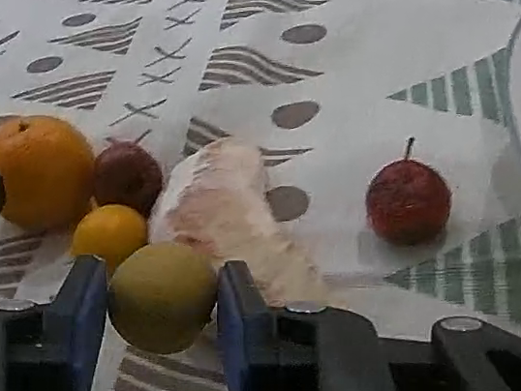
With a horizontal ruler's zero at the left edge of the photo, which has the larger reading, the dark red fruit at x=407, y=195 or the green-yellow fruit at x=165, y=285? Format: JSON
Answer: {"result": "the dark red fruit"}
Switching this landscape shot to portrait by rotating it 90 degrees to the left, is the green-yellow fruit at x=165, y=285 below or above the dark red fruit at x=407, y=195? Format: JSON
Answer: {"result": "below"}
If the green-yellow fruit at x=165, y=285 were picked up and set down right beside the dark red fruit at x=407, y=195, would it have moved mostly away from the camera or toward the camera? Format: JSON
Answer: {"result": "away from the camera"}
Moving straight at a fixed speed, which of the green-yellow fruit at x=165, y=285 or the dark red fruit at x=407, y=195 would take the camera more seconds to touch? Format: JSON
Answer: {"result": "the dark red fruit"}
